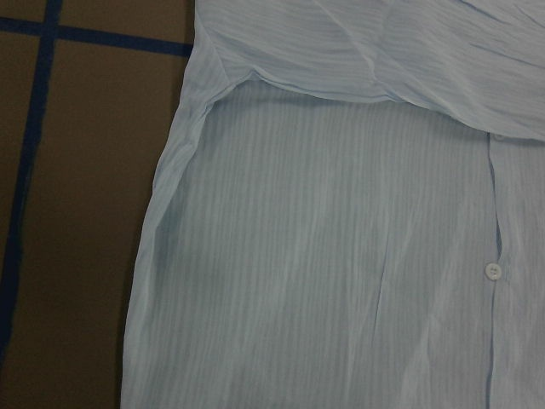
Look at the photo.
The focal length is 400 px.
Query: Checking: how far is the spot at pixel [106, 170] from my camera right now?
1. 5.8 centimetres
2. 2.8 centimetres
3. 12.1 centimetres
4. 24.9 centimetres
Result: 4
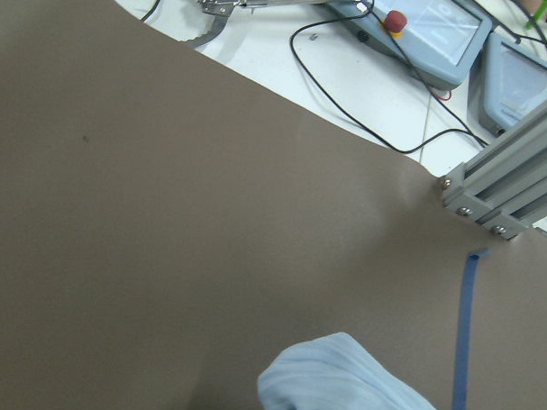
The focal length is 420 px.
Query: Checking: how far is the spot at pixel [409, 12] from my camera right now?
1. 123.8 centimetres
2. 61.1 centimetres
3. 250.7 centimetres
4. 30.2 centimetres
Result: 2
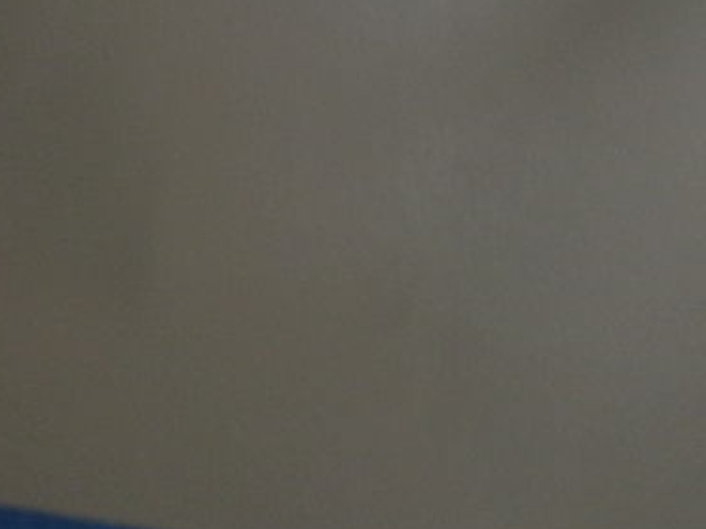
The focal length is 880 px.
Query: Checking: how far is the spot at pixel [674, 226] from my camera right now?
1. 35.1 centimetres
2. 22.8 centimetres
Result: 1
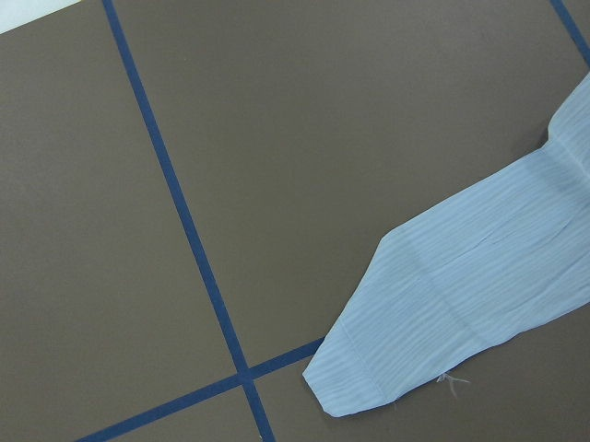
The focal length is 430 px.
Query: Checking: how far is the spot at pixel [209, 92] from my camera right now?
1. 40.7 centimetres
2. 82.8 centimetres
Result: 1
